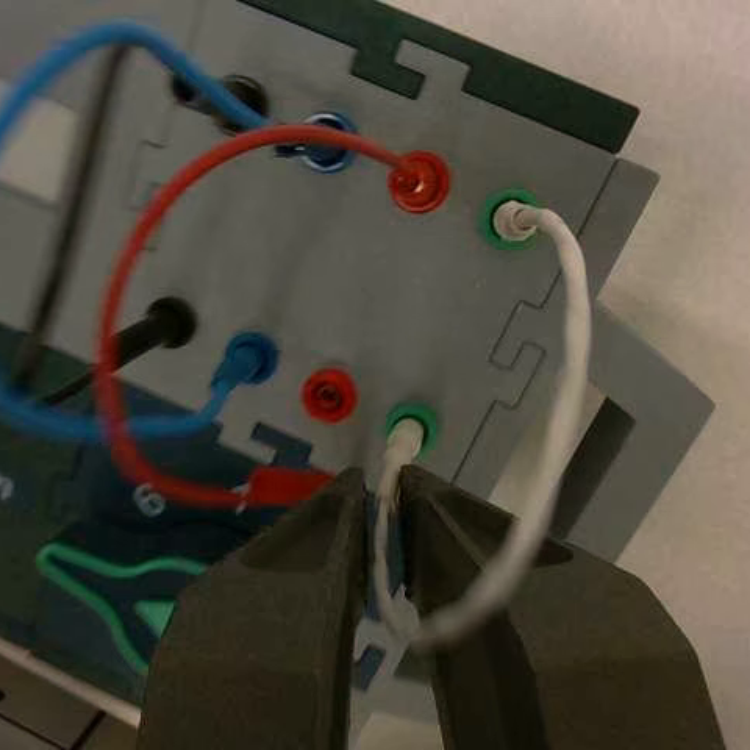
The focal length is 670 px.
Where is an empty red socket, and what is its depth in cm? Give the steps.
Location: (327, 396)
Opposite edges: (300, 396), (358, 396)
Span in pixels = 358 - 300 = 58 px
Real span ≈ 1.4 cm
Depth = focal length × real span / span in pixels = 670 × 1.4 / 58 = 16.2 cm
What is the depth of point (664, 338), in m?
0.229
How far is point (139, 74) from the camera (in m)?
0.151
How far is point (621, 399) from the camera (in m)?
0.151
